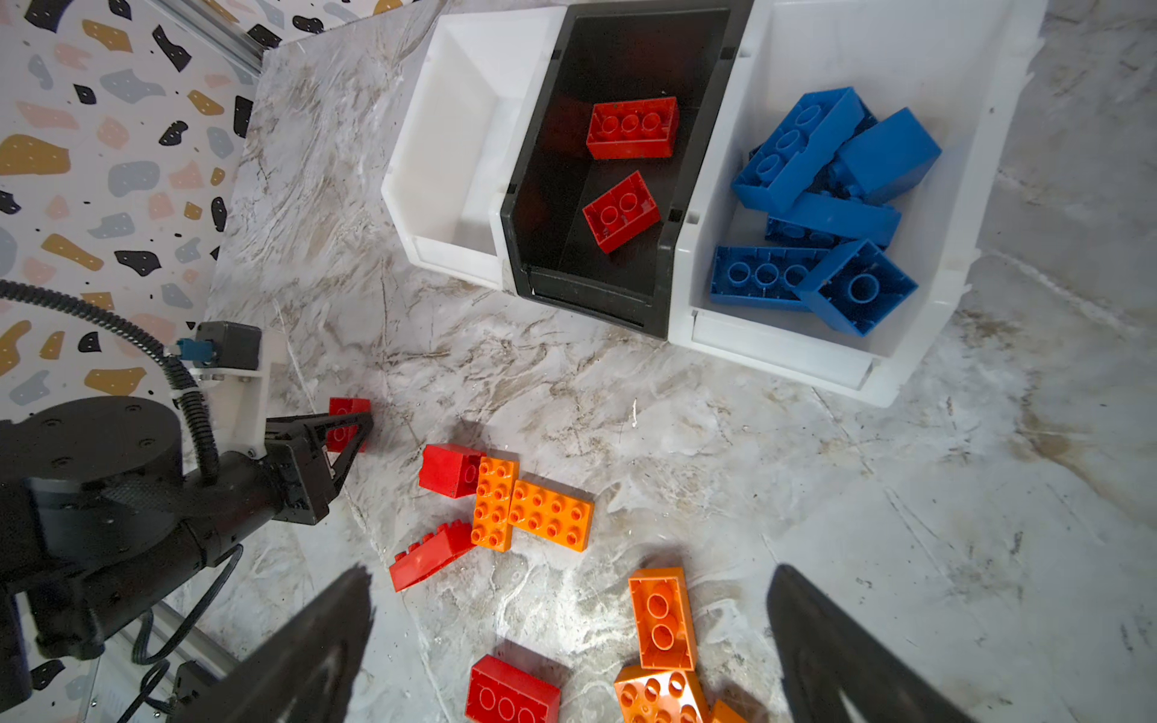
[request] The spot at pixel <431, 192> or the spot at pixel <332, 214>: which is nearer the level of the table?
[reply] the spot at pixel <332, 214>
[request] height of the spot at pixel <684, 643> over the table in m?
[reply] about 0.016 m
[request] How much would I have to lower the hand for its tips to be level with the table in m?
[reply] about 0.197 m
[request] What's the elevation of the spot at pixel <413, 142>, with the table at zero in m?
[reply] about 0.072 m
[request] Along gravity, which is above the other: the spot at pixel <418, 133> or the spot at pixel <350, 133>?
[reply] the spot at pixel <418, 133>
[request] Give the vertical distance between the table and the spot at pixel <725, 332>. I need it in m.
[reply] about 0.042 m
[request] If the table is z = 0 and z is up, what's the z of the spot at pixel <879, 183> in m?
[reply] about 0.035 m
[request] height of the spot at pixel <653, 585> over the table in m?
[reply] about 0.016 m
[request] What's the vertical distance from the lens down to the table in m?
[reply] about 0.289 m
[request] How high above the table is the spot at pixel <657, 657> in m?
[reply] about 0.019 m
